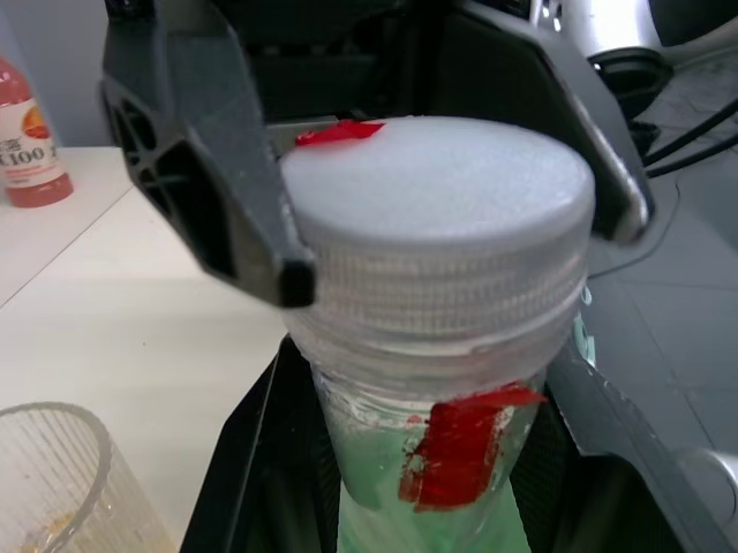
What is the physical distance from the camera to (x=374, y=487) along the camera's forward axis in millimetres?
65

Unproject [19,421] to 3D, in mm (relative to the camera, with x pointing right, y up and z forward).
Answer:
(-115, -48, 148)

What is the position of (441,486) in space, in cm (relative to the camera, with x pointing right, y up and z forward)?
(1.0, -2.8, 6.0)

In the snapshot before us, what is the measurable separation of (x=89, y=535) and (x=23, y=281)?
0.33m

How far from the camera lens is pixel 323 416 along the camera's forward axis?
6.3 centimetres

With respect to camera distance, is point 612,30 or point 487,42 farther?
point 612,30

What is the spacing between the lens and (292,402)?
2.41 inches

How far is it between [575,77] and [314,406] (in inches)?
2.25

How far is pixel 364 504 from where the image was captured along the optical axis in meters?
0.07

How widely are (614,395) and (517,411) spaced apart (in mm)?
16

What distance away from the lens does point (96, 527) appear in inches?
4.95

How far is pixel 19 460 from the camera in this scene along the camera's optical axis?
0.15 metres

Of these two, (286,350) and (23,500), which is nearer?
(286,350)

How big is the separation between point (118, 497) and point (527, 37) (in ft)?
0.52

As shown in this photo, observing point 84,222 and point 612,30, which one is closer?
point 612,30

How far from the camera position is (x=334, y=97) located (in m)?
0.09

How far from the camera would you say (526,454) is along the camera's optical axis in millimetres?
64

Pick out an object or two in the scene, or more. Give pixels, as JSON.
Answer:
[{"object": "glass", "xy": [45, 483]}]
